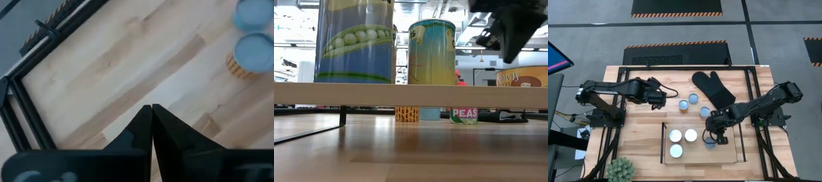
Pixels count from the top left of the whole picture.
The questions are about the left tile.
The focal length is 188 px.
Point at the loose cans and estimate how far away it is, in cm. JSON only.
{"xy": [257, 52], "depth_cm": 28.0}
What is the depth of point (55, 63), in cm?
44.1
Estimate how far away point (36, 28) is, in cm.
166.9
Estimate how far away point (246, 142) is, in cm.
30.9
